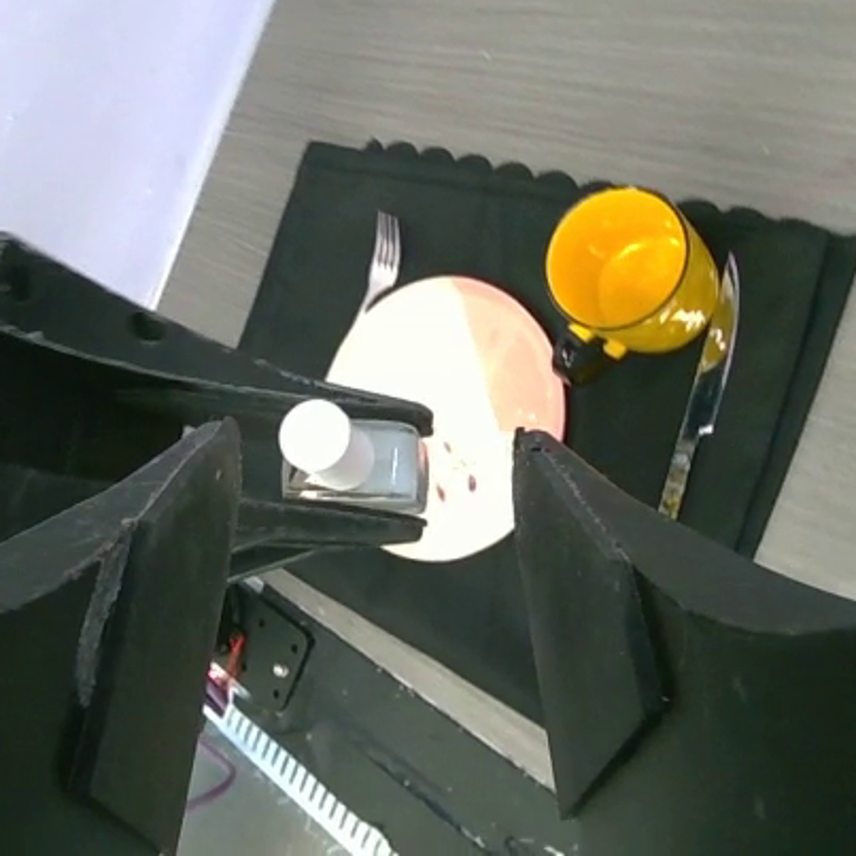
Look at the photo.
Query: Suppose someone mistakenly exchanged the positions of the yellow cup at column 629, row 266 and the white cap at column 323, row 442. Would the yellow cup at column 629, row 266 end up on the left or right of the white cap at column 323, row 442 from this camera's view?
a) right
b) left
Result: b
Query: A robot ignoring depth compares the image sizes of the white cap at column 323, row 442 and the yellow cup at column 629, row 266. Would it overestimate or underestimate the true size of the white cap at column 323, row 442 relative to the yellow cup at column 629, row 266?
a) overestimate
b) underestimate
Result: a
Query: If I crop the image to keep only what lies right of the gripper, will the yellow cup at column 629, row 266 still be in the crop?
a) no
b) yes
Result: b
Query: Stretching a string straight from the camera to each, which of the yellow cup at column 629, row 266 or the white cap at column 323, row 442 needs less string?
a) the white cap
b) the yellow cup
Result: a
